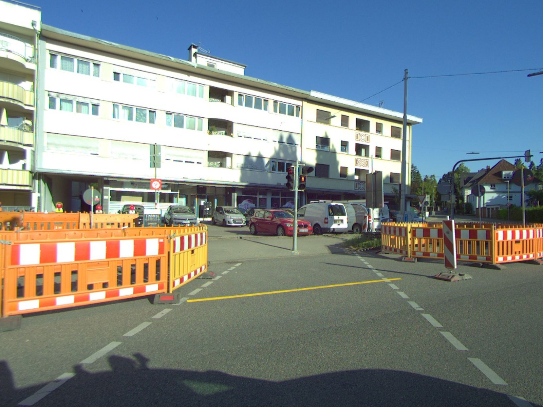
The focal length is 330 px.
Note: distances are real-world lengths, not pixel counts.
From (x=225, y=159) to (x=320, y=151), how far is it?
36.2 feet

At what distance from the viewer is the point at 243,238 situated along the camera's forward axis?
14.3 meters

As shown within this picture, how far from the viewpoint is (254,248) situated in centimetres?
1216

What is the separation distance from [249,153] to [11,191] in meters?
19.2

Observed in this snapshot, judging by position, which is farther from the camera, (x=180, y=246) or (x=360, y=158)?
(x=360, y=158)

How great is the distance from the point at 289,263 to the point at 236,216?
15.6m

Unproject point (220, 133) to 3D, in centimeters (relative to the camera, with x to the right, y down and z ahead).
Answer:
(-451, -591, 2915)

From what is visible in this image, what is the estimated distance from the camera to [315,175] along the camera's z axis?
3537 cm

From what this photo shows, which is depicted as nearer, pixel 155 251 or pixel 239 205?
pixel 155 251

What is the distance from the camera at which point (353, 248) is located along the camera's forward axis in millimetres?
13277

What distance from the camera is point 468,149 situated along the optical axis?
4065cm

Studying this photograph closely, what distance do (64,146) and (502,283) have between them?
25906 mm

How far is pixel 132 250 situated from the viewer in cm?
522

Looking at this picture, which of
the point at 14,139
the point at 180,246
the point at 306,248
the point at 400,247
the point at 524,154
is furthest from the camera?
the point at 524,154

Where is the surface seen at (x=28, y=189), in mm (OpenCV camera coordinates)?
(-16378, -922, 22008)

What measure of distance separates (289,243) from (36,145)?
19419 millimetres

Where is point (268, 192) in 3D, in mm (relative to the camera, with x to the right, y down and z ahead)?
(-262, -1018, 32234)

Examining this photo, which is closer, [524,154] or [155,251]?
[155,251]

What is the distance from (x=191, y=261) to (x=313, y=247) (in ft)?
23.6

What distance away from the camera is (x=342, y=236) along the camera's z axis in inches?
650

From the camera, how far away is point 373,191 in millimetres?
15755

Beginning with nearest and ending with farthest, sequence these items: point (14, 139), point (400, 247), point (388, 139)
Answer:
1. point (400, 247)
2. point (14, 139)
3. point (388, 139)

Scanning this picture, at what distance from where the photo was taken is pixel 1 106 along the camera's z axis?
20.4m
